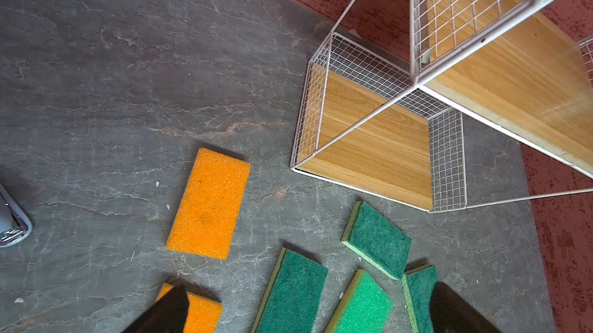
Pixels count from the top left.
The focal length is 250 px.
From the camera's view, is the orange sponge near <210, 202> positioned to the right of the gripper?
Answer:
No.
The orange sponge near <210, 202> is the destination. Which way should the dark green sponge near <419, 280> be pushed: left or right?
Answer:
Left.
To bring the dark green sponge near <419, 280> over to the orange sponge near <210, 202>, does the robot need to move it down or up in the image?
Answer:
Up.
